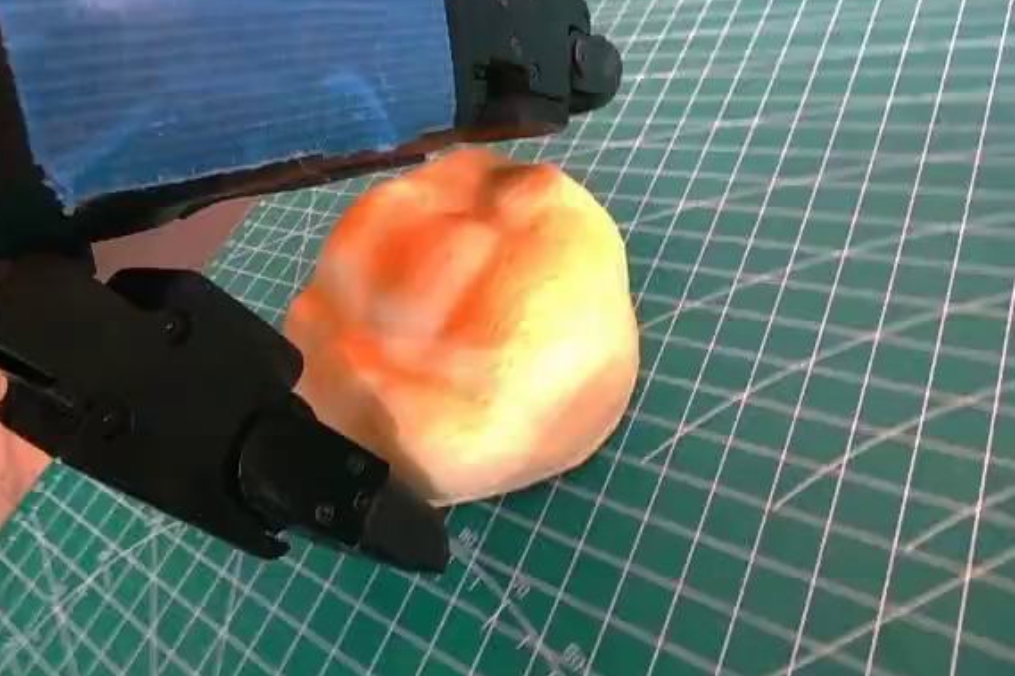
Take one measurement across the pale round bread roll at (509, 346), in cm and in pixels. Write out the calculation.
Physical size ≈ 7.0 cm
Opposite edges: (339, 220), (614, 424)
Size in the image = √((614 − 339)² + (424 − 220)²) = 342 px
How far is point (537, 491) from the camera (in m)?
0.145
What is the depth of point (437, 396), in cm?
12.5
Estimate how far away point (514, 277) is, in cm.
12.8
